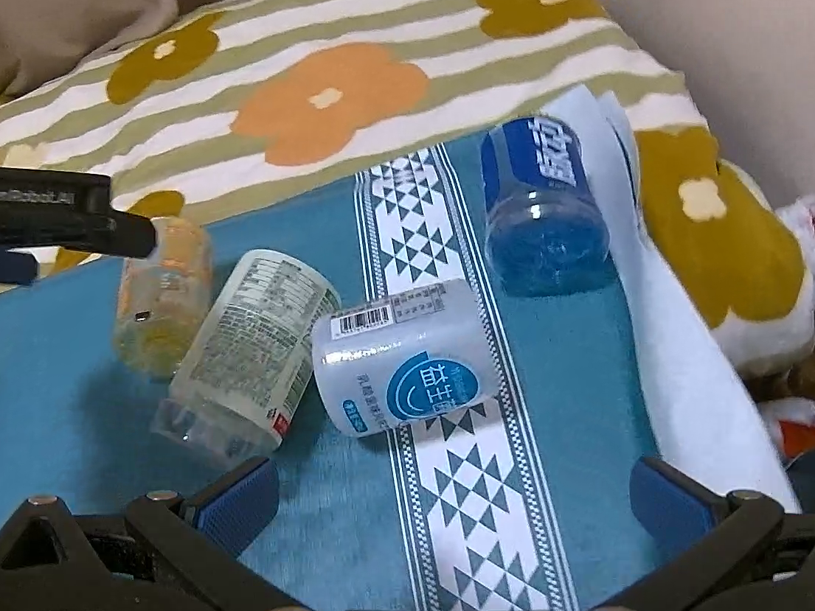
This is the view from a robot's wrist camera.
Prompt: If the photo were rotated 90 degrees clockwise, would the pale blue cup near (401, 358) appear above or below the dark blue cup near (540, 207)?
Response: above

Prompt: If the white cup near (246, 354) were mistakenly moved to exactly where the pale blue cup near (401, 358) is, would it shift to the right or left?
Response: right

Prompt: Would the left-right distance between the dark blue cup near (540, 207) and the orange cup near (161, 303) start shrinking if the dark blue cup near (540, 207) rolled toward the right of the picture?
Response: no

